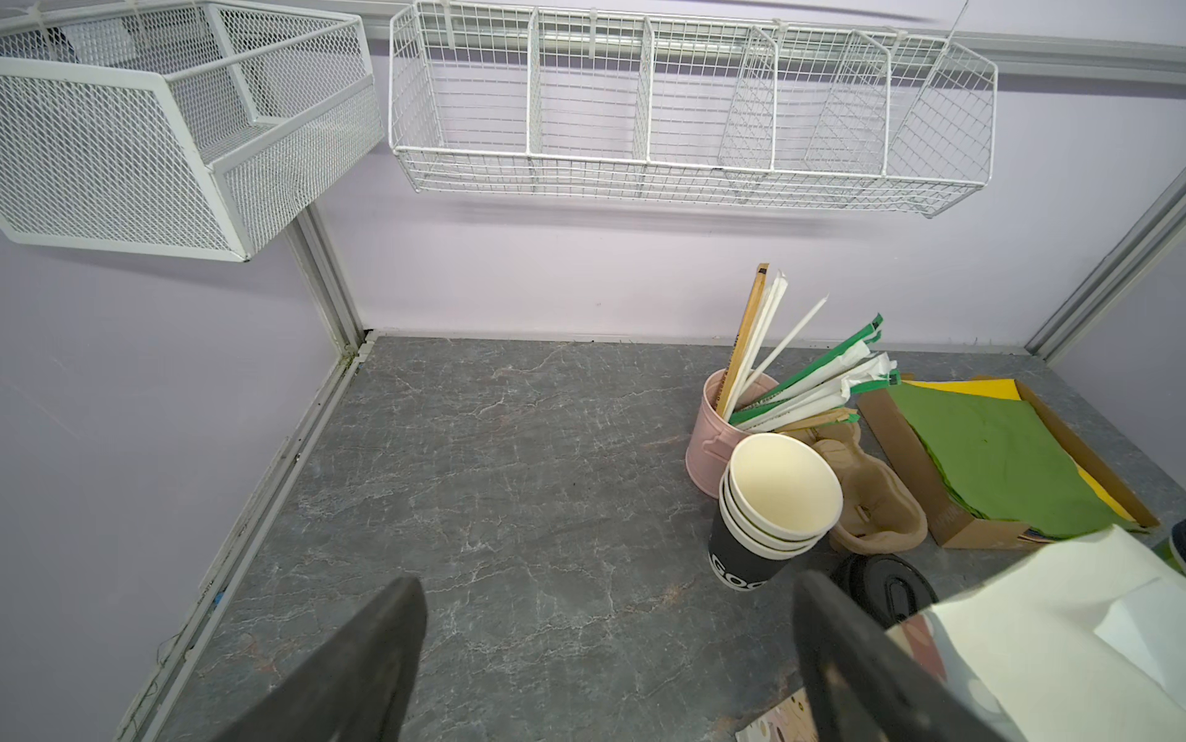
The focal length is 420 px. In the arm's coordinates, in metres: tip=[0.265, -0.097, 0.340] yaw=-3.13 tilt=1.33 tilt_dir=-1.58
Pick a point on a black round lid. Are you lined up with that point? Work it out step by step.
Black round lid: pixel (887, 582)
Going straight down, the gripper lands: below the image
Offset right in the image ≈ 0.292 m
Offset up in the image ≈ 0.129 m
Image right, in the arm's axes = (cos(yaw), sin(yaw)) = (cos(-3.13), sin(-3.13)) = (-1.000, -0.012)
Image up, in the arm's axes = (-sin(yaw), cos(yaw)) = (0.012, -1.000)
Move = offset right × image right + offset up × image up = 0.292 × (-1.000, -0.012) + 0.129 × (0.012, -1.000) = (-0.290, -0.133) m
New position = tip + move = (0.265, -0.097) + (-0.290, -0.133) = (-0.025, -0.230) m
Distance to move = √((-0.290)² + (-0.133)²) = 0.319 m
Lined up (within 0.02 m)? 0.319 ≥ 0.02, so no
